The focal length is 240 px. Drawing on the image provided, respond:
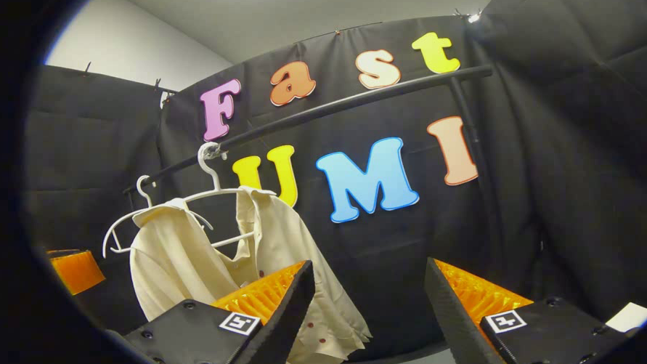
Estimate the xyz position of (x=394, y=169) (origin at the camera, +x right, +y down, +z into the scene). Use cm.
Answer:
(26.5, -5.1, 84.3)

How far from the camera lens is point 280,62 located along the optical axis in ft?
3.238

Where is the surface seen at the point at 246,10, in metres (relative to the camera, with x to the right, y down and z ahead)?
(-0.960, -1.984, 1.736)

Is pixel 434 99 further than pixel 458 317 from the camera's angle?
Yes

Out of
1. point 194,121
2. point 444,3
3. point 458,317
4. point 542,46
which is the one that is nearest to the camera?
point 458,317

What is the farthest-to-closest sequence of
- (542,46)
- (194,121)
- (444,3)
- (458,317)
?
(444,3)
(194,121)
(542,46)
(458,317)

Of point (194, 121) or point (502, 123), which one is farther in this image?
point (194, 121)

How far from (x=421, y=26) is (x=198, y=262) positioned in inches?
50.71

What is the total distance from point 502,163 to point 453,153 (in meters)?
0.212

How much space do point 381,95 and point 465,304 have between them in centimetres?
27.2

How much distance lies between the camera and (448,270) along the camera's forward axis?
0.391ft

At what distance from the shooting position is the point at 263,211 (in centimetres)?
41.9

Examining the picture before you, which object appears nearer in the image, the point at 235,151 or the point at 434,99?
the point at 434,99

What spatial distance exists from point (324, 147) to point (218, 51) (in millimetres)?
2696

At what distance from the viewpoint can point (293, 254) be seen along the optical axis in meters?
0.455

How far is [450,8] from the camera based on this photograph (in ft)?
5.223

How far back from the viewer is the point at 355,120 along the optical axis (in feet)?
2.897

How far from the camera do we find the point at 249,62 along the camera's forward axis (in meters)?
1.026

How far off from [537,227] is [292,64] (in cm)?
140.7

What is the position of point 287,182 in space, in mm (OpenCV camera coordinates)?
(-149, 2, 946)

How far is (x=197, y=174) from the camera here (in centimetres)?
104.8

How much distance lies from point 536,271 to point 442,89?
108.4 centimetres

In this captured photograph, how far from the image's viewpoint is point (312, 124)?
92.7 cm
